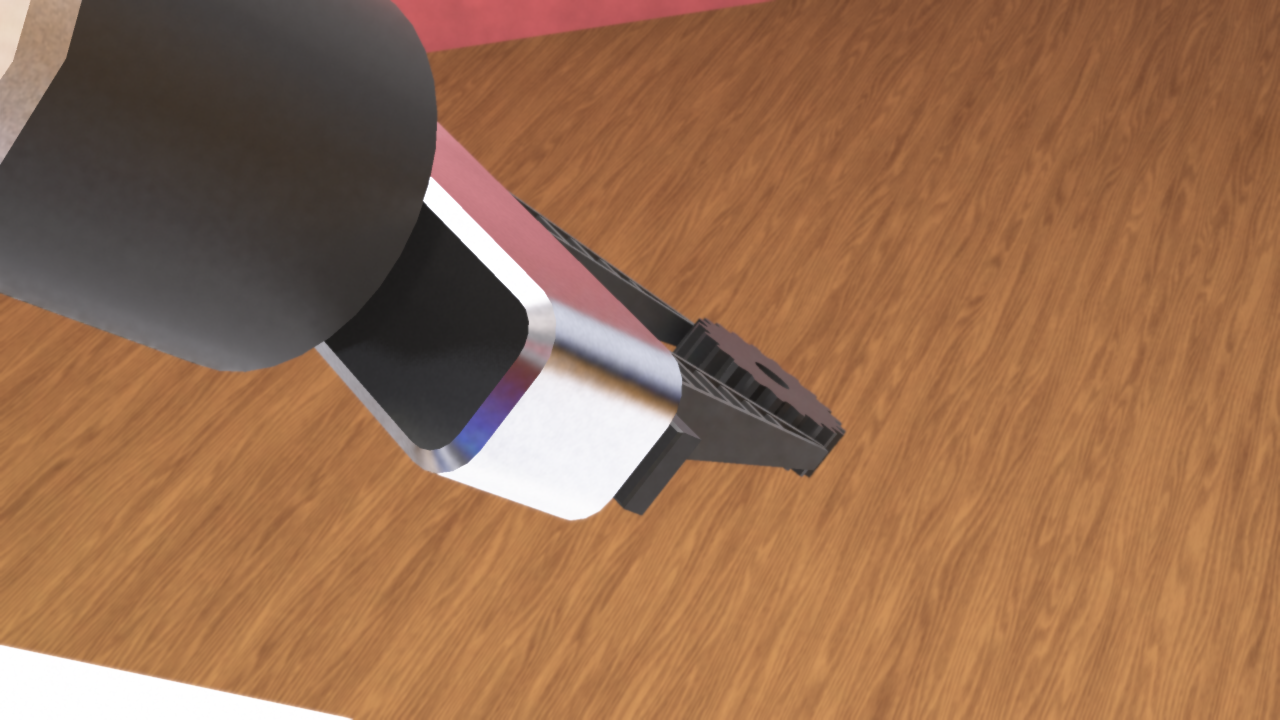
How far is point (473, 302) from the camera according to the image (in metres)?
0.340

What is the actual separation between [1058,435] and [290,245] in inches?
90.25

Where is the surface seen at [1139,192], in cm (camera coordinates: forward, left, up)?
(310.5, -63.2, 21.2)

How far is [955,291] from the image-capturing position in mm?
2864

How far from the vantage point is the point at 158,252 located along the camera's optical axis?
12.57 inches

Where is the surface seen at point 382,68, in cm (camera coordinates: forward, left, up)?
(34.0, 3.6, 4.0)

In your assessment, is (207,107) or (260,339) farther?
(260,339)

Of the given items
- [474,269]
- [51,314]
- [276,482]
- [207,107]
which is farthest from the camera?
[51,314]

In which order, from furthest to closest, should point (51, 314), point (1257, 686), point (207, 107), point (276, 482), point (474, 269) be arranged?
point (51, 314)
point (276, 482)
point (1257, 686)
point (474, 269)
point (207, 107)

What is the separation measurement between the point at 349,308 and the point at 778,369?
156 mm

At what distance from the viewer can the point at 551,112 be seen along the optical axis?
3.347 meters

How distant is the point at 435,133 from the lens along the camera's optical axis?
1.140 ft

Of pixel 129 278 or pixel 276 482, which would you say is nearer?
pixel 129 278

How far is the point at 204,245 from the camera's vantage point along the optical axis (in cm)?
32.2

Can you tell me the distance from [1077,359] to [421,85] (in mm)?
2424

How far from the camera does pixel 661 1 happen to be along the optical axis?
11.994 feet

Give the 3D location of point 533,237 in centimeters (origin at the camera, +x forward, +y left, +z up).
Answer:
(36.8, 1.6, 1.8)

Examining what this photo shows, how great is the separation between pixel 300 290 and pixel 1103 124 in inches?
120.10

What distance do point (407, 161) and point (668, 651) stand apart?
1912 mm

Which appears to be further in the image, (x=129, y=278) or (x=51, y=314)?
(x=51, y=314)

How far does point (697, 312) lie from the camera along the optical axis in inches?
111.09

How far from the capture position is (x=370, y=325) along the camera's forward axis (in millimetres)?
350

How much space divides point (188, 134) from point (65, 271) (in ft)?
0.082
